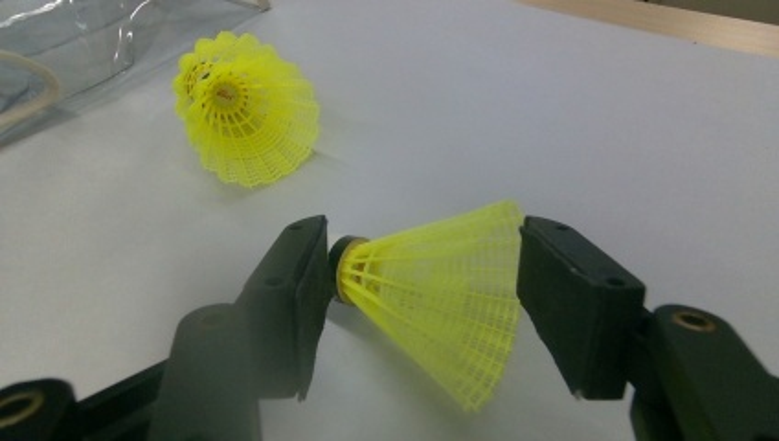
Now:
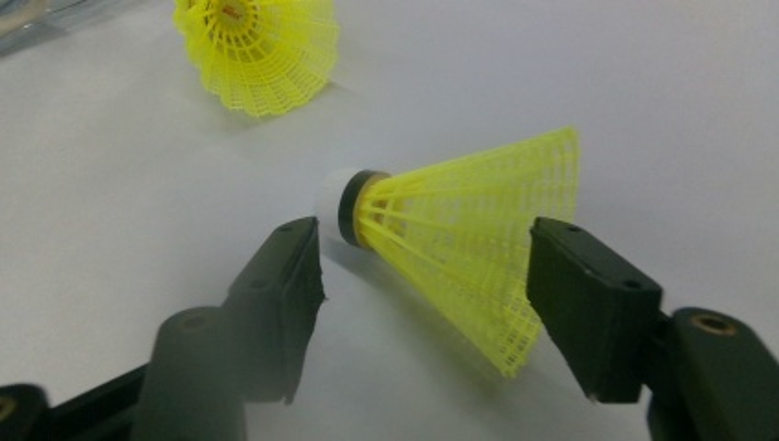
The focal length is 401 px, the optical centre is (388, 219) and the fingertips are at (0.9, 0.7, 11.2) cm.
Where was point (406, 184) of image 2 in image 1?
[381, 248]
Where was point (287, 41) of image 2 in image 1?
[274, 117]
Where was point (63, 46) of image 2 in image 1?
[73, 128]
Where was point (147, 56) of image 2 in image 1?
[150, 133]
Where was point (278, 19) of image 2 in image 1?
[266, 98]
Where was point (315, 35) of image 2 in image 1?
[299, 112]
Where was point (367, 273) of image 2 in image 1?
[351, 326]
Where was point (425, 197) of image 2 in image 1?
[396, 259]
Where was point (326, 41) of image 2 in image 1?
[308, 117]
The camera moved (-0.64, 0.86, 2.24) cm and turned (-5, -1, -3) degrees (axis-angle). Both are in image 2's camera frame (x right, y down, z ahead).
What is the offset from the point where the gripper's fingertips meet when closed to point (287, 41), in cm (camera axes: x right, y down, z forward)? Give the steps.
In image 1: (274, 117)
Lens distortion: small
Corrected for the turn = (274, 117) rotated by (5, 1, 3) degrees = (285, 74)
Shift in y = 74 - 41 = 33 px
Pixels from centre = 74 - 219 = -145 px
Depth = (focal length * move down - pixels from centre * move ahead) / shift = (401 * 0.86 - (-145) * 2.24) / 33 = (344.86 - (-324.8)) / 33 = 669.66 / 33 = 20.3 cm
Right of the camera = (x - centre x) * depth / focal length = (287 - 388) * 20.3 / 401 = -5.1 cm
Down from the camera = (y - centre y) * depth / focal length = (41 - 219) * 20.3 / 401 = -9.0 cm
Offset = (right, down, depth) - fingertips = (-5.1, -9.0, 20.3) - (0.9, 0.7, 11.2) = (-6.0, -9.7, 9.1) cm
Would closing now pinch that exact spot? no
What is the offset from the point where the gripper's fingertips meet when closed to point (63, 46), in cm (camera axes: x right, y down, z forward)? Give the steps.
In image 1: (73, 128)
Lens distortion: small
Corrected for the turn = (73, 128) rotated by (5, 1, 3) degrees = (82, 75)
Shift in y = 75 - 46 = 29 px
Pixels from centre = 75 - 219 = -144 px
Depth = (focal length * move down - pixels from centre * move ahead) / shift = (401 * 0.86 - (-144) * 2.24) / 29 = (344.86 - (-322.56)) / 29 = 667.42 / 29 = 23.0 cm
Right of the camera ~ -18.9 cm
Down from the camera ~ -10.0 cm
Offset = (right, down, depth) - fingertips = (-18.9, -10.0, 23.0) - (0.9, 0.7, 11.2) = (-19.8, -10.7, 11.8) cm
Would closing now pinch that exact spot? no
